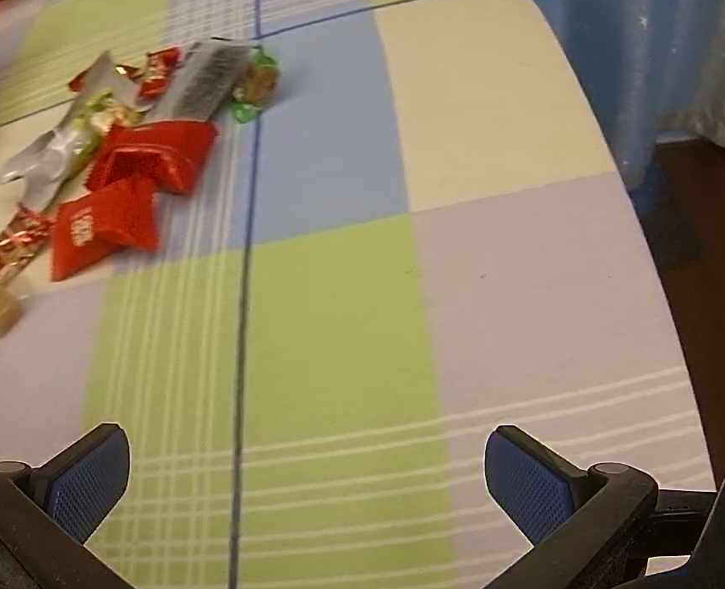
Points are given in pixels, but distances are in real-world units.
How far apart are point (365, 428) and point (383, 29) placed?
9.72 inches

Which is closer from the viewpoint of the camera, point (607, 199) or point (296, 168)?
point (607, 199)

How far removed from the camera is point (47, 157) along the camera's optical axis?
0.33 metres

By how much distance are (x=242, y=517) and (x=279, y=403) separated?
4.6 centimetres

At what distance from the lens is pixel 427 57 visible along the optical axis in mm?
335

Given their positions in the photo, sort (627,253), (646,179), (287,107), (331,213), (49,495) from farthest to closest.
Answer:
1. (646,179)
2. (287,107)
3. (331,213)
4. (627,253)
5. (49,495)

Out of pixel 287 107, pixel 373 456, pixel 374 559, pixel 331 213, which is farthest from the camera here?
pixel 287 107

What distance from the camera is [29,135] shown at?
0.38 meters

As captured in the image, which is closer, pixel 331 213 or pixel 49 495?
pixel 49 495

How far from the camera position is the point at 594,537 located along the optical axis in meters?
0.07

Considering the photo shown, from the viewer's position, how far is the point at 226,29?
39.3cm

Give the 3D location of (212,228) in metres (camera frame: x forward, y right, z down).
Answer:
(0.295, -0.071, -0.031)

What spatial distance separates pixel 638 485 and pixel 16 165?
352 millimetres

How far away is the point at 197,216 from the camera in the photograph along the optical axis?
0.30m

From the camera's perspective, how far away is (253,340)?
255 millimetres

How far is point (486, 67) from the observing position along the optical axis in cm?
32.0

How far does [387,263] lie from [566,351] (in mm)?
83

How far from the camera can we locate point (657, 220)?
112.2 cm

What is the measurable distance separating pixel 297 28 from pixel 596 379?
0.936ft

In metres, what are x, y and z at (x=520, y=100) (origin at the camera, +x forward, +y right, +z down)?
(0.302, 0.081, -0.096)

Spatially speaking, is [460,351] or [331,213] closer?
[460,351]

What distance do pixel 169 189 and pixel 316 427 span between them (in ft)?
0.50

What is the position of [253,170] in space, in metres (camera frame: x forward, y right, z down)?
(0.312, -0.055, -0.063)
